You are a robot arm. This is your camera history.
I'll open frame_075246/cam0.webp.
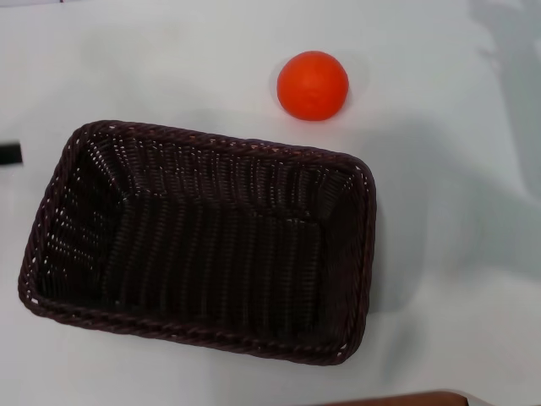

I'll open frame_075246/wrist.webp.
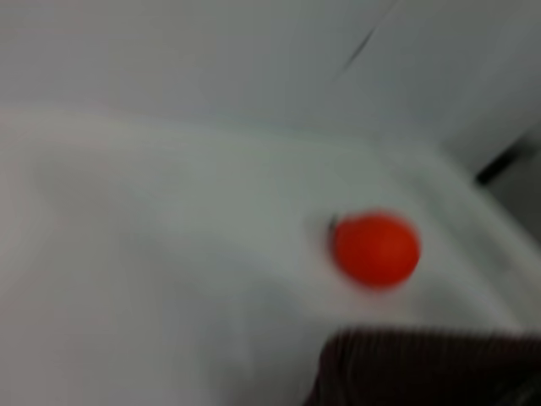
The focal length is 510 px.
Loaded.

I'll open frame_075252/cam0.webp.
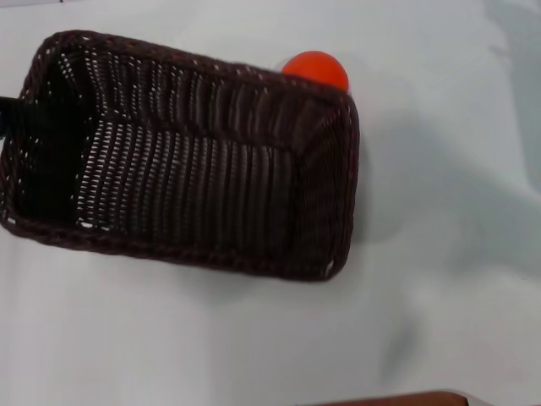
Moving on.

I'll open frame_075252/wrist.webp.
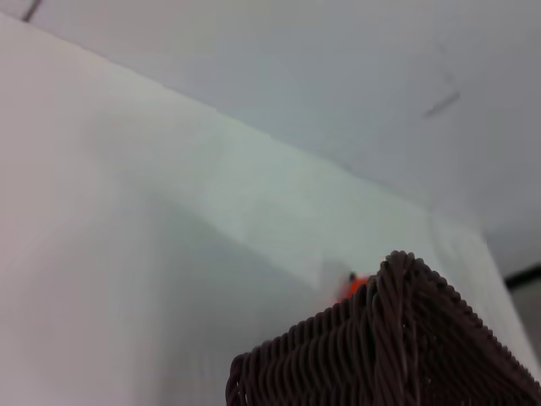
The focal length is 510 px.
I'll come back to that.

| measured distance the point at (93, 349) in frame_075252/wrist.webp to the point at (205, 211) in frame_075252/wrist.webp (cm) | 14.5 |
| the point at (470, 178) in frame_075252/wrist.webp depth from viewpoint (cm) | 67.2 |
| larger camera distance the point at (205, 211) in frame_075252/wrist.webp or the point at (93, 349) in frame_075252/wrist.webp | point at (205, 211) in frame_075252/wrist.webp |
